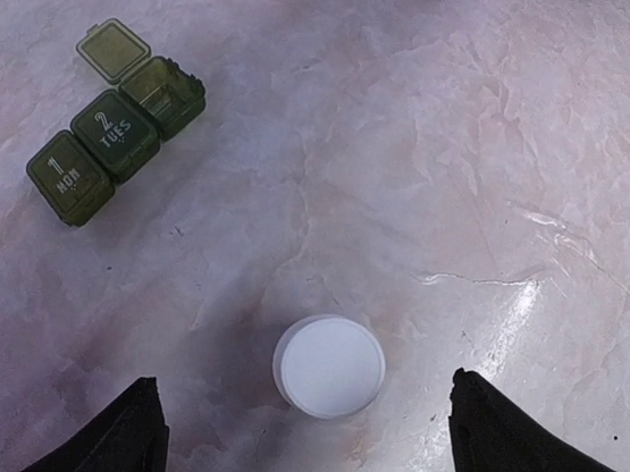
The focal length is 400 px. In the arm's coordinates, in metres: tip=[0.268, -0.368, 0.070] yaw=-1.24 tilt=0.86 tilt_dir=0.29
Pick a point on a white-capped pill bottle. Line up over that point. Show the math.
White-capped pill bottle: pixel (328, 367)
Going straight down, the gripper lands at: (306, 397)
Gap right in the image ~ 0.006 m
Gap up in the image ~ 0.008 m
Image right, in the arm's axes = (cos(yaw), sin(yaw)) = (cos(-1.24), sin(-1.24)) = (0.325, -0.946)
Image up, in the arm's axes = (-sin(yaw), cos(yaw)) = (0.946, 0.325)
Move = gap right * image right + gap up * image up = 0.006 * (0.325, -0.946) + 0.008 * (0.946, 0.325) = (0.010, -0.003) m
New position = tip + move = (0.268, -0.368) + (0.010, -0.003) = (0.278, -0.371) m
Length of the move = sqrt(0.010**2 + (-0.003)**2) = 0.010 m
Lined up already (within 0.02 m)? 0.010 < 0.02, so yes
